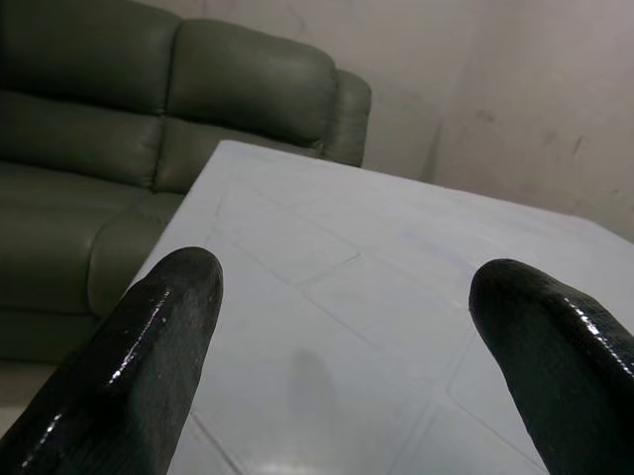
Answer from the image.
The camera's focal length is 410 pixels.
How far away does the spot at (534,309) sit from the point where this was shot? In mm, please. Approximately 77 mm
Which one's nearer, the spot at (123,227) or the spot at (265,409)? The spot at (265,409)
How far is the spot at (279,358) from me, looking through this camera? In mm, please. Approximately 214 mm
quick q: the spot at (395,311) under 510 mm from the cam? Yes
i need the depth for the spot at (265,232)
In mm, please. Approximately 372 mm
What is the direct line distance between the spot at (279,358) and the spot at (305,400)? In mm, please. Approximately 30 mm
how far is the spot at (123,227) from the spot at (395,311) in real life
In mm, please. Approximately 780 mm
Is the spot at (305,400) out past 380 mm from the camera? No
